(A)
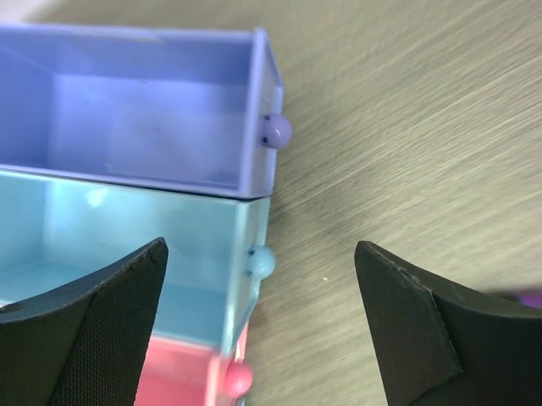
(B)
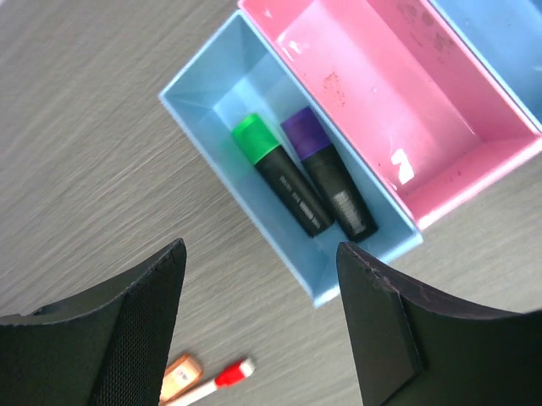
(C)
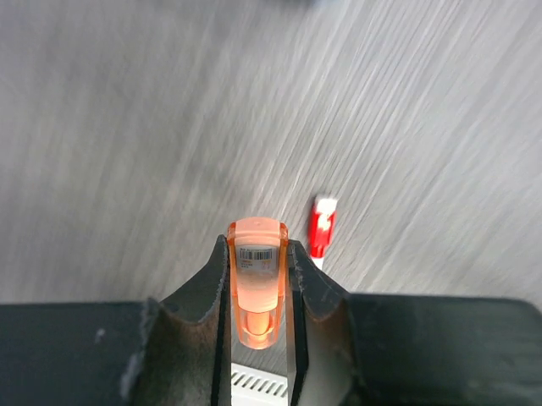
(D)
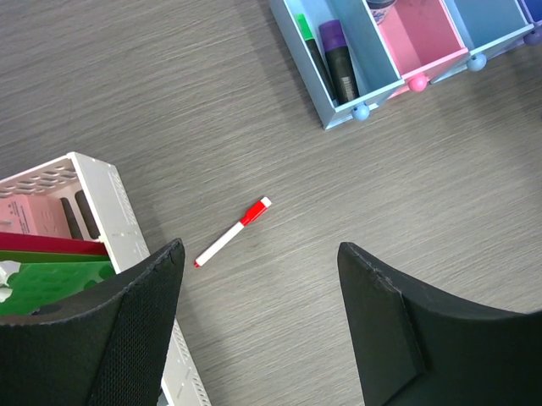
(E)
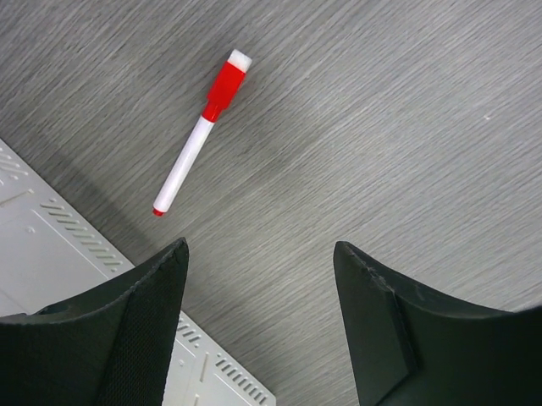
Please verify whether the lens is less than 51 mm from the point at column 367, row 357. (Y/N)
N

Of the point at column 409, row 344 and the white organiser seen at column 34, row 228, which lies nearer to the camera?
point at column 409, row 344

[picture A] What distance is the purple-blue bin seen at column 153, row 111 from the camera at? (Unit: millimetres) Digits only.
242

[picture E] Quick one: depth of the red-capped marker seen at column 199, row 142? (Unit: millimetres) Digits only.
197

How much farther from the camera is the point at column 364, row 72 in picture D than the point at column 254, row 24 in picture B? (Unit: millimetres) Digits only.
195

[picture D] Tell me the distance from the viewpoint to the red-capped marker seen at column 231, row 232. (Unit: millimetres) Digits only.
376

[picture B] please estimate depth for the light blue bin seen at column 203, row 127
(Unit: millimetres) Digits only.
235

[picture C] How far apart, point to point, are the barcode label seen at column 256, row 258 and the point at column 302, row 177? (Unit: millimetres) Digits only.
86

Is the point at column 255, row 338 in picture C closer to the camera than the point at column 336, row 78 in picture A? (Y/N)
Y

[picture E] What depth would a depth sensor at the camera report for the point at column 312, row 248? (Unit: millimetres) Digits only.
231

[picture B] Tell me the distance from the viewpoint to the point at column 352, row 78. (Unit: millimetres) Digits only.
245

